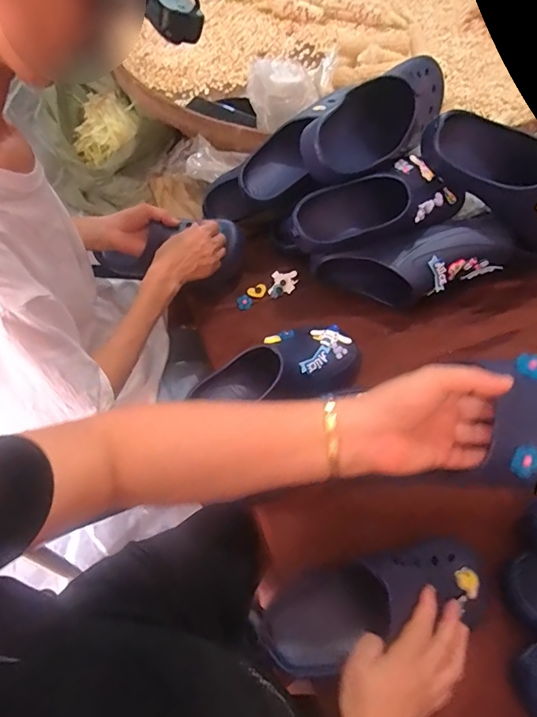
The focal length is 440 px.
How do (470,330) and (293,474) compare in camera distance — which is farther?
(470,330)

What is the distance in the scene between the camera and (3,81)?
422 millimetres

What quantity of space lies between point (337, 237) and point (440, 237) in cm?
16.7

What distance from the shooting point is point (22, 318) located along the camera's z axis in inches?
16.28

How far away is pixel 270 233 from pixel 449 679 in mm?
697

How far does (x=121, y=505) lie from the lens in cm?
34.2

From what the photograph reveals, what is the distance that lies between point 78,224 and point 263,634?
0.601 meters

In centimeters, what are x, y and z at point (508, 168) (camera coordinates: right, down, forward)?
(33.3, -26.4, 61.1)

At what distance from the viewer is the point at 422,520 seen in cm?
51.5

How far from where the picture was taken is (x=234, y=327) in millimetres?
718

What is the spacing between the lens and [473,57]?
1.080 meters

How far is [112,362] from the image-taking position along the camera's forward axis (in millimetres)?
597

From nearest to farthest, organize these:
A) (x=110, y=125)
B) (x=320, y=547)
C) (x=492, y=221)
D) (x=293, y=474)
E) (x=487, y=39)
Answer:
(x=293, y=474) → (x=320, y=547) → (x=492, y=221) → (x=487, y=39) → (x=110, y=125)

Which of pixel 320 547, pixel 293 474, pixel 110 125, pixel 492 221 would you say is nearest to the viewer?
pixel 293 474

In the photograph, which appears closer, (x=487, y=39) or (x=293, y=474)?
(x=293, y=474)

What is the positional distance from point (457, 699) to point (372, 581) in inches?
6.15

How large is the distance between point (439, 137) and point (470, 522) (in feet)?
1.683

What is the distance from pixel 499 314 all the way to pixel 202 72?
86.8 centimetres

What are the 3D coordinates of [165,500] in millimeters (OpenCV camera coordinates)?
(-82, 112, 348)

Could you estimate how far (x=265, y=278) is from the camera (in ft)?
2.557

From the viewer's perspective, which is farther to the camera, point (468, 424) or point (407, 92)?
point (407, 92)

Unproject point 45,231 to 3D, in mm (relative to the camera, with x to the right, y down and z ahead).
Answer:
(-254, -145, 500)

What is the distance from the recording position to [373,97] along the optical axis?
0.583 m
